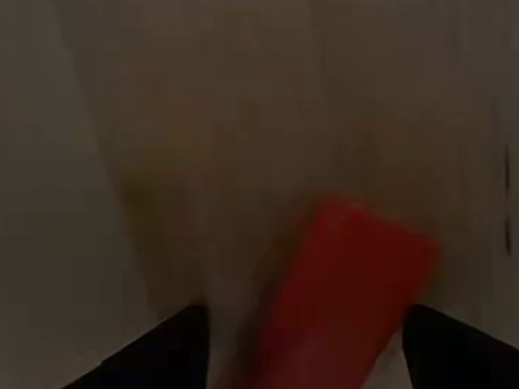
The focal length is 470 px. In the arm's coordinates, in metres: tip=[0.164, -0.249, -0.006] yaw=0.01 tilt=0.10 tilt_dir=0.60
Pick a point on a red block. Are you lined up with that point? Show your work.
Red block: at (319, 340)
Where the gripper would land: (306, 326)
Offset right in the picture ≈ 0.003 m
Offset up in the picture ≈ -0.004 m
Picture right, in the arm's axes = (cos(yaw), sin(yaw)) = (cos(0.01), sin(0.01)) = (1.000, 0.010)
Picture up, in the arm's axes = (-sin(yaw), cos(yaw)) = (-0.010, 1.000)
Move = offset right · picture right + offset up · picture up = 0.003 · (1.000, 0.010) + (-0.004) · (-0.010, 1.000) = (0.003, -0.004) m
New position = tip + move = (0.164, -0.249) + (0.003, -0.004) = (0.167, -0.253) m
Distance to move = √(0.003² + (-0.004)²) = 0.005 m
Lined up (within 0.02 m)? 0.005 < 0.02, so yes
